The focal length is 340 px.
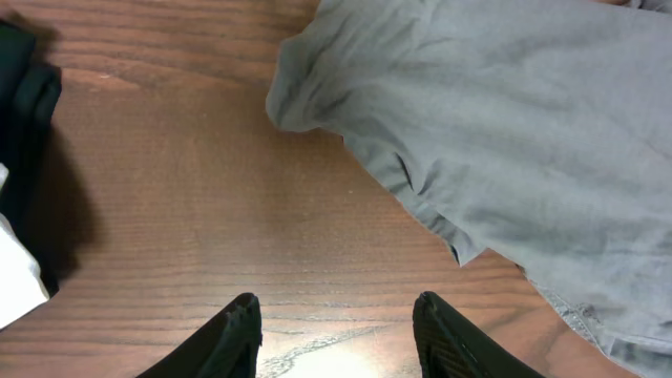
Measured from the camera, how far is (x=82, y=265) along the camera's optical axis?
22.3cm

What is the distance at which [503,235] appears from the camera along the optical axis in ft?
0.85

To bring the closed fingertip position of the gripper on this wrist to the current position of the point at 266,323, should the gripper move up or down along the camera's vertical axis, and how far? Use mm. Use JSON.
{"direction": "down", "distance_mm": 59}

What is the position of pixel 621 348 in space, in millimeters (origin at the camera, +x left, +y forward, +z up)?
(-218, 261, -122)

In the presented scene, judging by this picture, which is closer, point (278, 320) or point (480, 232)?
point (278, 320)

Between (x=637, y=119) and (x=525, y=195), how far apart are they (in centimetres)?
12.4

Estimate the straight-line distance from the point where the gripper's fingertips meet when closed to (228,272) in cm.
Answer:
16.1

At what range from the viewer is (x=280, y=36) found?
25.9 centimetres

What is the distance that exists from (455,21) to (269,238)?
0.732 ft

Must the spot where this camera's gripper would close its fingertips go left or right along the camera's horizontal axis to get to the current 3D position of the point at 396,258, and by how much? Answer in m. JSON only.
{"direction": "right", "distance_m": 0.043}

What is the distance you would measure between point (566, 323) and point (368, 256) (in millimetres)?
167

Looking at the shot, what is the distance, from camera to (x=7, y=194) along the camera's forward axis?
206 millimetres

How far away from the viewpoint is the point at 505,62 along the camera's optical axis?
0.901 ft

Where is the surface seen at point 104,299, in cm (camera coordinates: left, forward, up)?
(15.5, 22.3, -7.3)

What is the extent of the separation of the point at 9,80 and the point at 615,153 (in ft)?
1.43

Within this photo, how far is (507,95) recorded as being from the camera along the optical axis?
0.27m

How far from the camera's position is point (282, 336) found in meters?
0.23

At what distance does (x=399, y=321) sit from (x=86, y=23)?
31.1cm

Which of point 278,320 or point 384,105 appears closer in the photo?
point 278,320

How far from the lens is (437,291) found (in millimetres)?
253

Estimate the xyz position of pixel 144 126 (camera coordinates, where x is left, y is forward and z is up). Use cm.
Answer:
(13.7, 23.8, 4.5)

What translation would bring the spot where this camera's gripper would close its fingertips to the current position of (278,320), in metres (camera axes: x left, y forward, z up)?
(0.041, 0.141, -0.057)

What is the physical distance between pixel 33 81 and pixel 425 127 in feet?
0.88

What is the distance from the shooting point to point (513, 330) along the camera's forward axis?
10.13 inches
